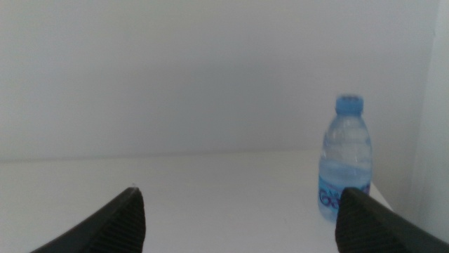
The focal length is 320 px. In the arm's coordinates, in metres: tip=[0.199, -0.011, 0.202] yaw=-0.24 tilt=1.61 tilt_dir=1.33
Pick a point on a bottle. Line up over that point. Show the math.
Bottle: pixel (346, 153)
Where the gripper would land: below the image
Gap right in the image ≈ 0.134 m
Gap up in the image ≈ 0.254 m
Image right, in the arm's axes = (cos(yaw), sin(yaw)) = (cos(-0.24), sin(-0.24)) = (0.971, -0.238)
Image up, in the arm's axes = (-sin(yaw), cos(yaw)) = (0.238, 0.971)
Move = gap right * image right + gap up * image up = 0.134 * (0.971, -0.238) + 0.254 * (0.238, 0.971) = (0.191, 0.215) m
Target = tip + move = (0.199, -0.011) + (0.191, 0.215) = (0.390, 0.204) m
Length of the move = sqrt(0.191^2 + 0.215^2) = 0.288 m
Lined up before the move (within 0.02 m)? 0.288 >= 0.02, so no
